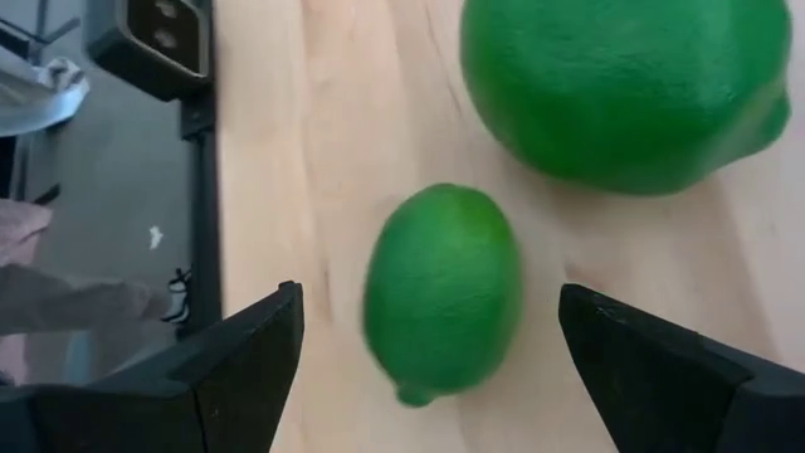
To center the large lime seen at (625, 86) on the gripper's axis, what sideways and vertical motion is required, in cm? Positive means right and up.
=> (+3.9, +5.4)
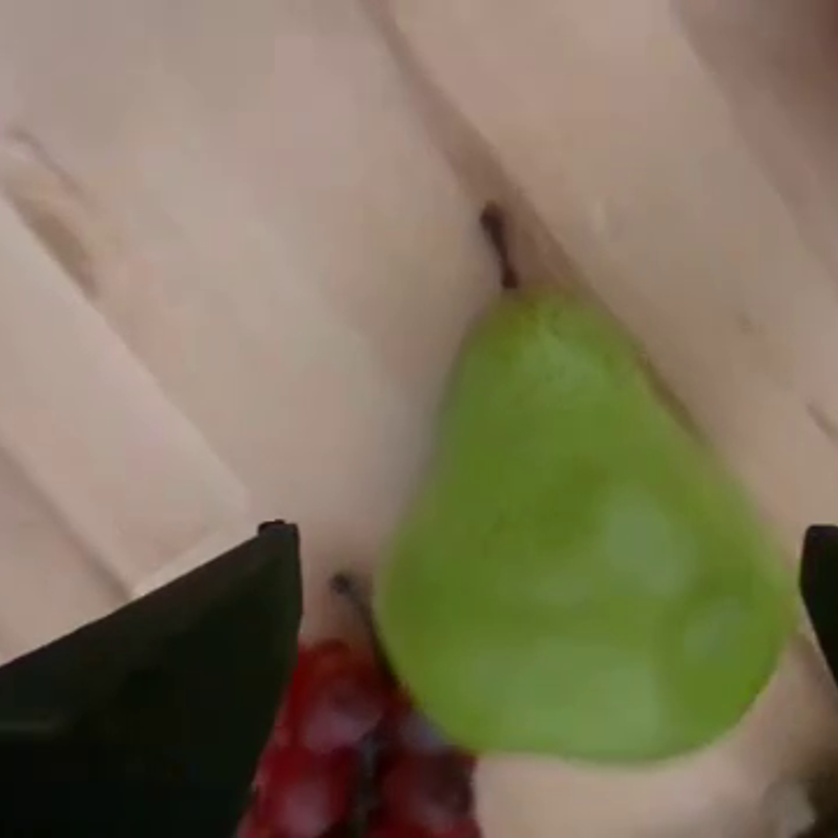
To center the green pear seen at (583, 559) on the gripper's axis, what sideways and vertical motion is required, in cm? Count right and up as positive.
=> (+0.4, -0.4)
